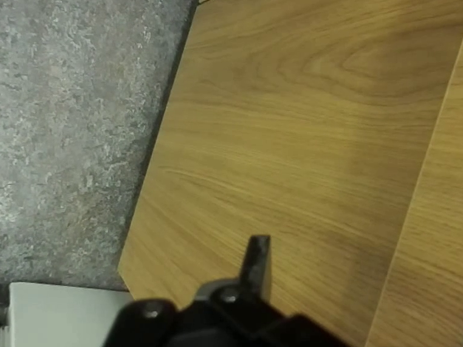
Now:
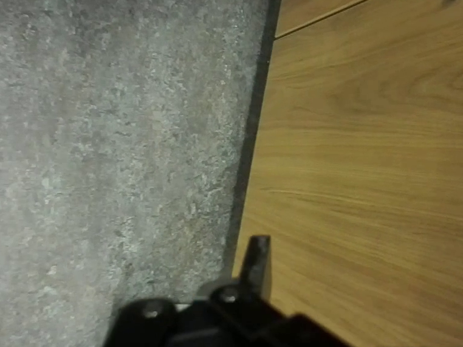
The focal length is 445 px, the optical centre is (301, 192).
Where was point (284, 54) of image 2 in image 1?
[203, 20]
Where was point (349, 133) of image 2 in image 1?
[243, 112]
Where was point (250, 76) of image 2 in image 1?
[173, 43]
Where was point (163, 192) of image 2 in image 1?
[55, 159]
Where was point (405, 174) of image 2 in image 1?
[284, 163]
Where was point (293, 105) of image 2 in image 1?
[201, 78]
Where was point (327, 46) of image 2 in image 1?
[240, 15]
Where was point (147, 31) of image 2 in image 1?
out of view
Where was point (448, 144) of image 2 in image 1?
[327, 133]
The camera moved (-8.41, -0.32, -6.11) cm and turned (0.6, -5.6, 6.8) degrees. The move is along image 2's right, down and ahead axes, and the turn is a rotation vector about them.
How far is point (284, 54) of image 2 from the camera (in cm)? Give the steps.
In image 1: (203, 20)
Lens distortion: small
With the camera's turn undone = (203, 20) rotated by (-0.6, 5.6, -6.8) degrees = (229, 38)
Parallax in x = 229 − 284 = -55 px
Pixels from centre = 229 − 301 = -72 px
Depth = (focal length × move right − pixels from centre × move ahead) / parallax = (445 × (-8.41) − (-72) × (-6.11)) / (-55) = (-3742.45 − 439.92) / (-55) = -4182.37 / (-55) = 76.0 cm
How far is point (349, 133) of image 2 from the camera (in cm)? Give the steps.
In image 1: (243, 112)
Lens distortion: small
With the camera's turn undone = (243, 112) rotated by (-0.6, 5.6, -6.8) degrees = (278, 122)
Parallax in x = 278 − 349 = -71 px
Pixels from centre = 278 − 301 = -23 px
Depth = (focal length × move right − pixels from centre × move ahead) / parallax = (445 × (-8.41) − (-23) × (-6.11)) / (-71) = (-3742.45 − 140.53) / (-71) = -3882.98 / (-71) = 54.7 cm
